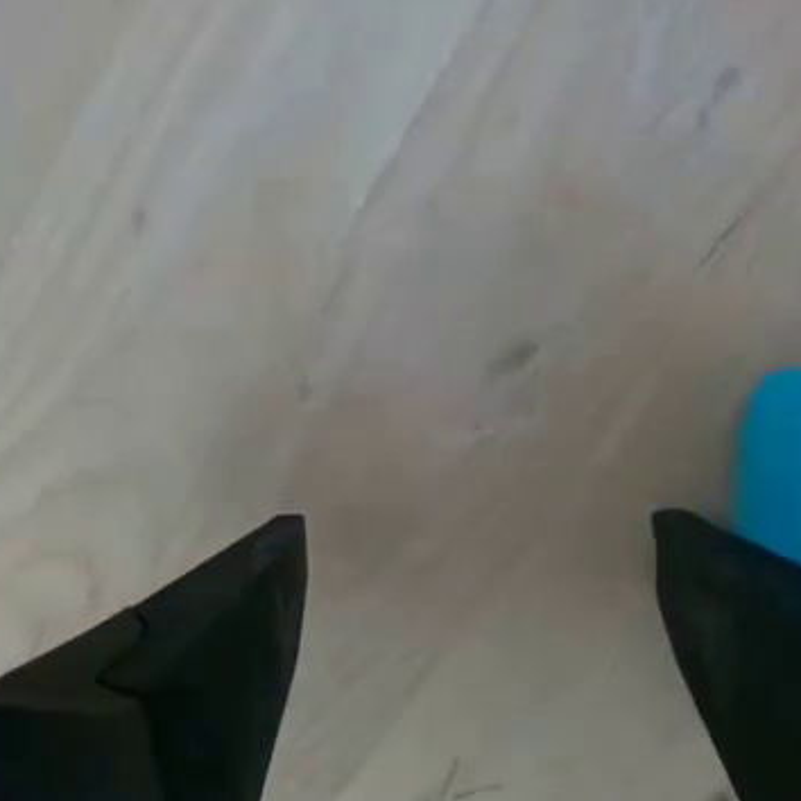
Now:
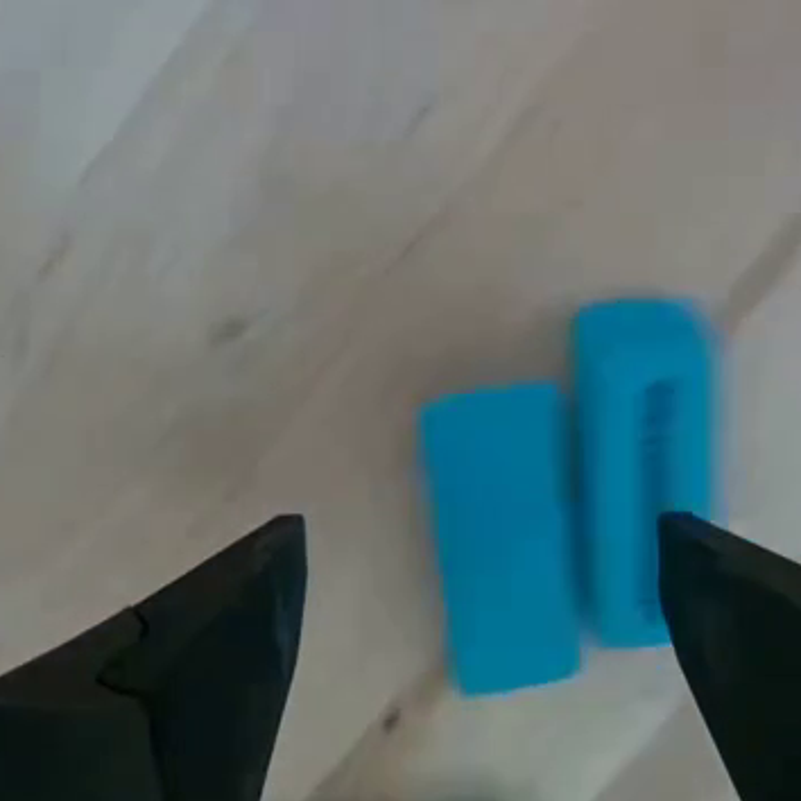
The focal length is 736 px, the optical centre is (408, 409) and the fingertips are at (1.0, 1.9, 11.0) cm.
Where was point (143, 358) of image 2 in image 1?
[427, 393]
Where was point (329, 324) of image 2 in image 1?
[626, 337]
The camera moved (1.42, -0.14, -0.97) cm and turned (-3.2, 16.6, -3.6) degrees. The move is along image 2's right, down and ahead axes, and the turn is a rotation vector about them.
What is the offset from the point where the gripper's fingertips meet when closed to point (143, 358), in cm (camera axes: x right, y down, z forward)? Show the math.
In image 1: (427, 393)
Lens distortion: small
Corrected for the turn = (427, 393) rotated by (3.2, -16.6, 3.6) degrees = (211, 345)
Parallax in x = 211 − 143 = 68 px
Pixels from centre = 211 − 408 = -197 px
Depth = (focal length × move right − pixels from centre × move ahead) / parallax = (736 × 1.42 − (-197) × (-0.97)) / 68 = (1045.12 − 191.09) / 68 = 854.03 / 68 = 12.6 cm
Right of the camera = (x − centre x) × depth / focal length = (143 − 408) × 12.6 / 736 = -4.5 cm
Down from the camera = (y − centre y) × depth / focal length = (358 − 409) × 12.6 / 736 = -0.9 cm
Offset = (right, down, depth) − fingertips = (-4.5, -0.9, 12.6) − (1.0, 1.9, 11.0) = (-5.5, -2.8, 1.6) cm
Between the fingers? no
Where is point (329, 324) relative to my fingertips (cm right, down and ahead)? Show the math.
In image 1: (626, 337)
Lens distortion: small
Corrected for the turn = (626, 337) rotated by (3.2, -16.6, 3.6) degrees = (413, 306)
Parallax in x = 413 − 329 = 84 px
Pixels from centre = 413 − 408 = 5 px
Depth = (focal length × move right − pixels from centre × move ahead) / parallax = (736 × 1.42 − 5 × (-0.97)) / 84 = (1045.12 − (-4.85)) / 84 = 1049.97 / 84 = 12.5 cm
Right of the camera = (x − centre x) × depth / focal length = (329 − 408) × 12.5 / 736 = -1.3 cm
Down from the camera = (y − centre y) × depth / focal length = (324 − 409) × 12.5 / 736 = -1.4 cm
Offset = (right, down, depth) − fingertips = (-1.3, -1.4, 12.5) − (1.0, 1.9, 11.0) = (-2.3, -3.3, 1.5) cm
Between the fingers? no
